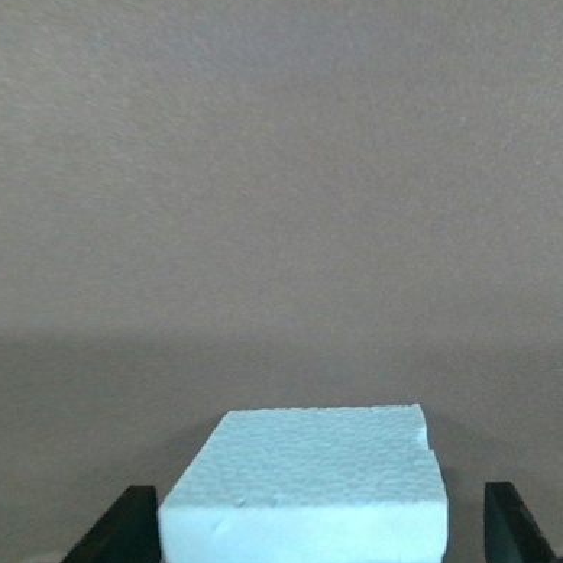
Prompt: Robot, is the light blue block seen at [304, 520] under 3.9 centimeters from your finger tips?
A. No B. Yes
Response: A

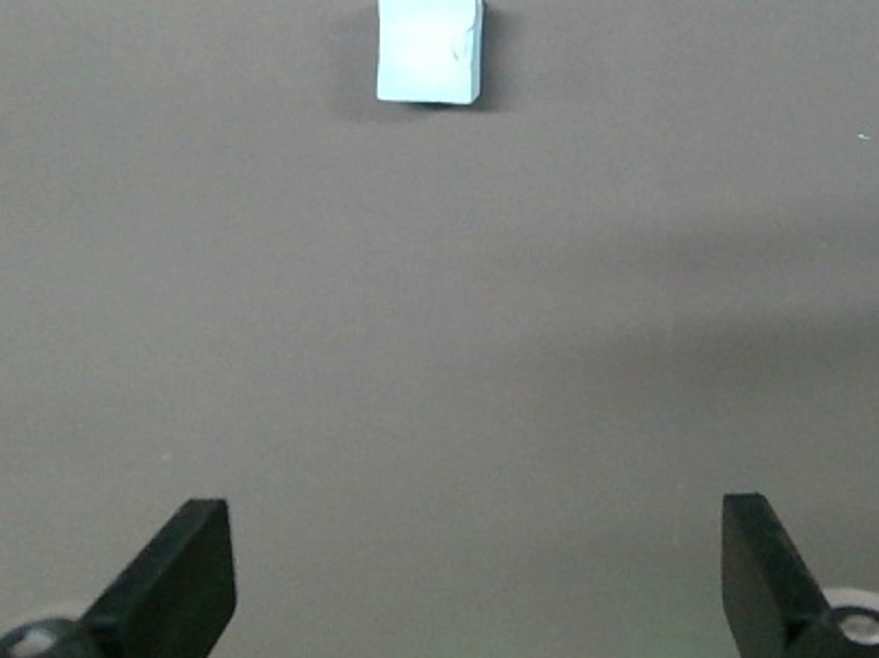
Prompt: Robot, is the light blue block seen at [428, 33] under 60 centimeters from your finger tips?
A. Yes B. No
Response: A

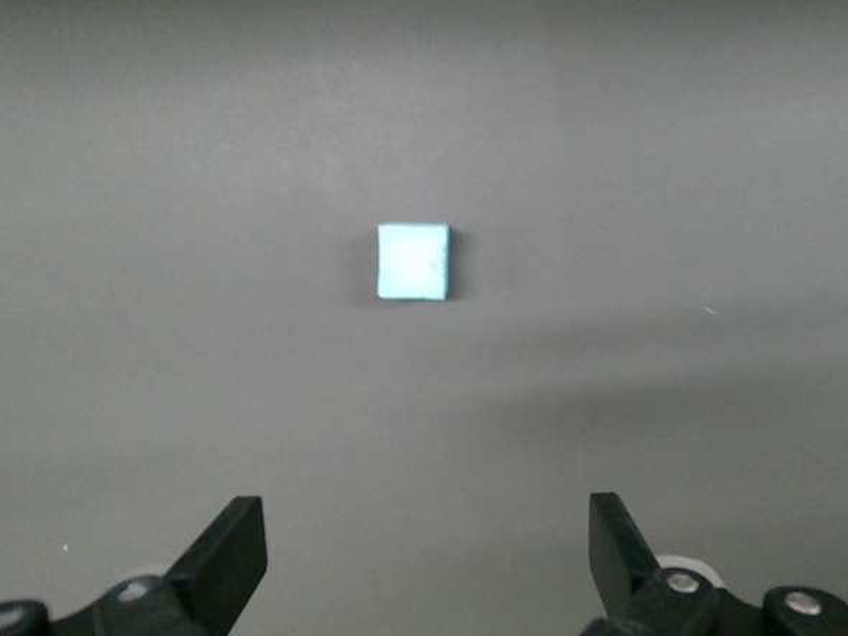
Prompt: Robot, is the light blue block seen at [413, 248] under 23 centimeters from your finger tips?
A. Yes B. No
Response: B

